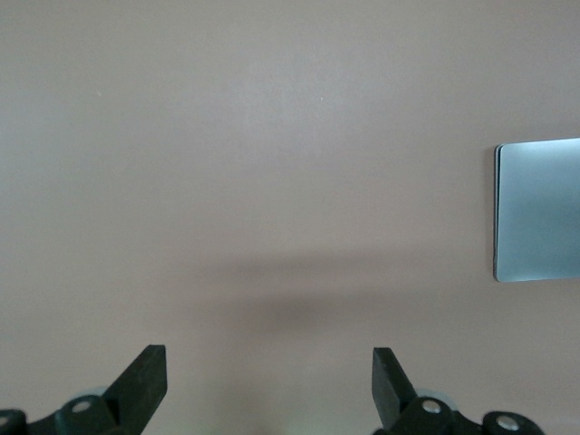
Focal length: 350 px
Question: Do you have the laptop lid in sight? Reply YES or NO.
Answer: YES

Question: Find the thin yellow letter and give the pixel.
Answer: This image doesn't seem to have a thin yellow letter in it.

